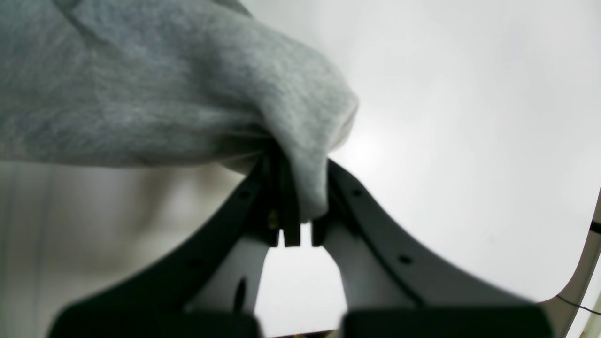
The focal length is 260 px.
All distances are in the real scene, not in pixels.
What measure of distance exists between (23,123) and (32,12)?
47mm

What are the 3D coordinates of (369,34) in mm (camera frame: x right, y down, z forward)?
(47, -92, 176)

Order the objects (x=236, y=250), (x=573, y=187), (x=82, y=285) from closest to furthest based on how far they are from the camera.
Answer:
(x=236, y=250)
(x=82, y=285)
(x=573, y=187)

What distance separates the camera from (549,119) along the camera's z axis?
0.798 feet

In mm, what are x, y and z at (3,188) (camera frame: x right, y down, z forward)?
(-162, 10, 137)

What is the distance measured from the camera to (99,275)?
159 mm

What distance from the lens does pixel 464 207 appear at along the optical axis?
0.236 meters

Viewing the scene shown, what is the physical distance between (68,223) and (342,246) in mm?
164

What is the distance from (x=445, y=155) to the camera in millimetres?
216

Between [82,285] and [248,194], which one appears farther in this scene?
[82,285]

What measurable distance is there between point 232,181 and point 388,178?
12.1cm

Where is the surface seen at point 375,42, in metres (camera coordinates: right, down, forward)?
(0.052, -0.088, 0.178)

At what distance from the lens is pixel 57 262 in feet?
0.498

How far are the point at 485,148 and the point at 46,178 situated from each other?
12.52 inches

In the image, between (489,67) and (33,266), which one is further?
(489,67)

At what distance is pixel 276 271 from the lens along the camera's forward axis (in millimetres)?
196

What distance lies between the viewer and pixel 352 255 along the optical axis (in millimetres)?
75

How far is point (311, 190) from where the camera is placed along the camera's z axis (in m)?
0.092

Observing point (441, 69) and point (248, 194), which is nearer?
point (248, 194)

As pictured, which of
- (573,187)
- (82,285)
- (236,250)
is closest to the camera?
(236,250)

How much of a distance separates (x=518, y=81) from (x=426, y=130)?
10.2 cm

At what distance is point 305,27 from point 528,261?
0.335 metres

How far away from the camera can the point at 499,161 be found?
236 mm
